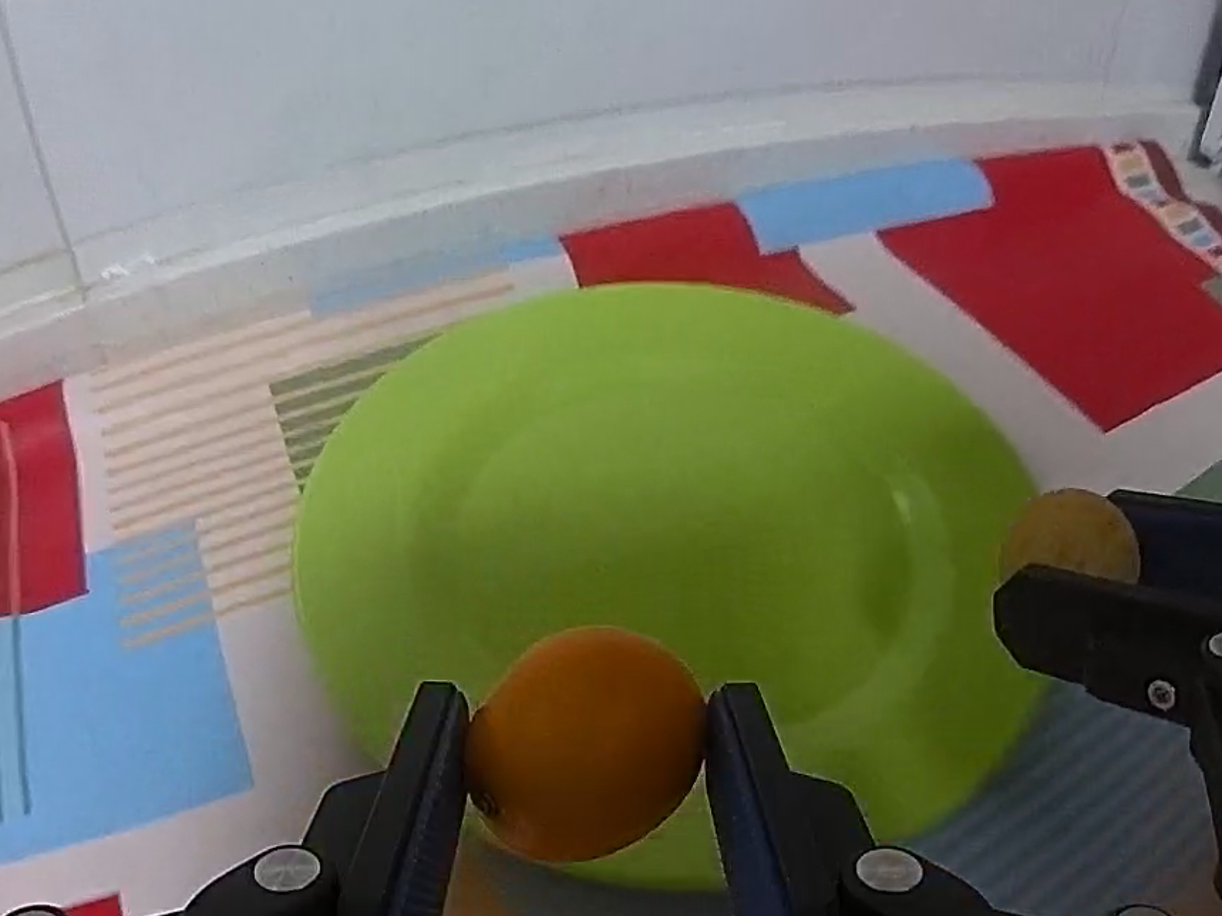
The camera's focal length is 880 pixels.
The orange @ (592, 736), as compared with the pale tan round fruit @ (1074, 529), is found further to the left in the image.
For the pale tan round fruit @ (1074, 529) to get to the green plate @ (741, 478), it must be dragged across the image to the left.
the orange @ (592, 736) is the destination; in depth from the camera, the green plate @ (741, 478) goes closer
